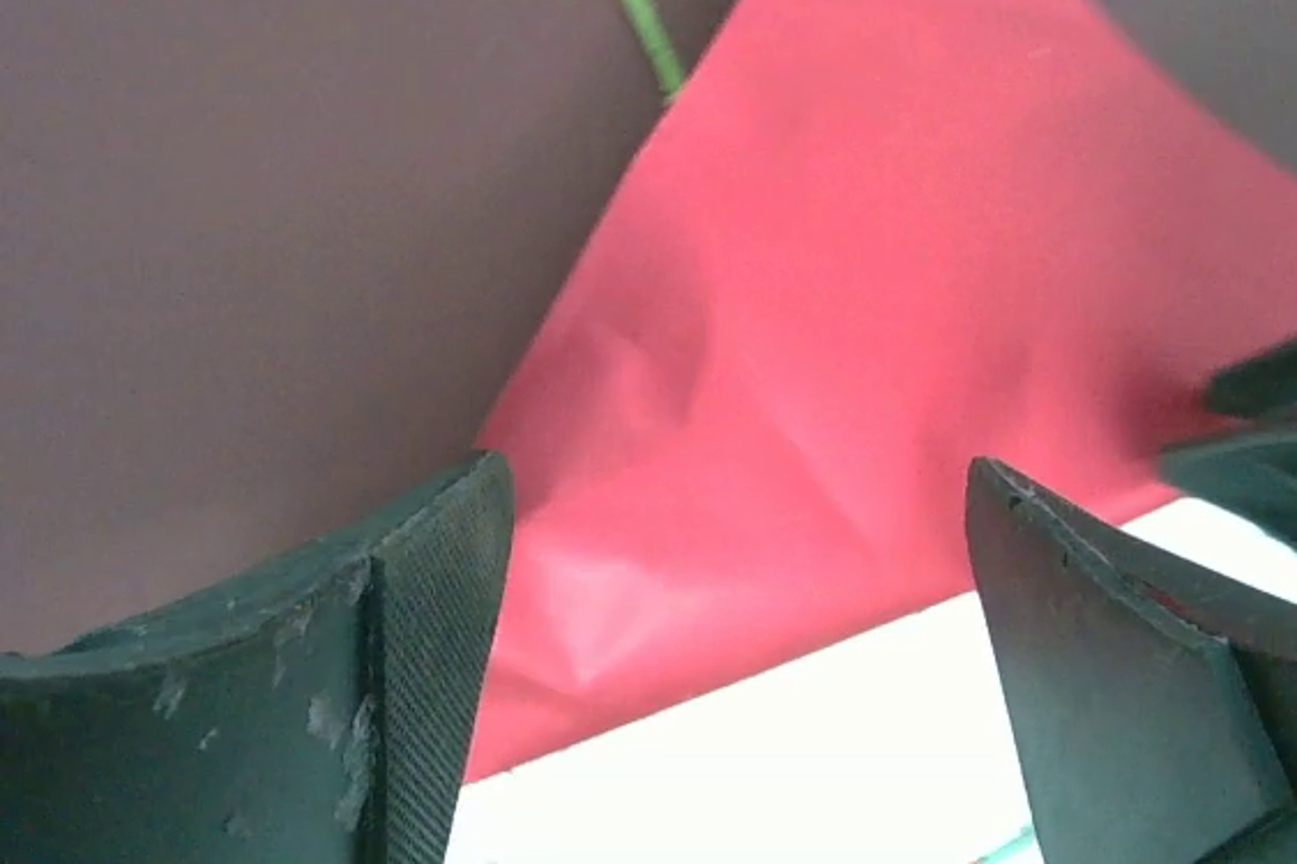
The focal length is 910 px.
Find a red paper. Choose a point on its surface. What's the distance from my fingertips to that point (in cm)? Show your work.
Where the fingertips would meet: at (735, 472), depth ≈ 14.9 cm
Red paper: at (929, 231), depth ≈ 27.6 cm
Ahead = object depth − fingertip depth = 27.6 − 14.9 = 12.7 cm
Right of the fingertips ≈ 6.0 cm
Down from the fingertips ≈ -5.8 cm
Total distance = √(ahead² + right² + down²) = √(12.7² + 6.0² + (-5.8)²) = 15.2 cm
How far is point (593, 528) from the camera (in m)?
0.237
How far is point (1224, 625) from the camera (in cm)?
7.7
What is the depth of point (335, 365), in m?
0.240
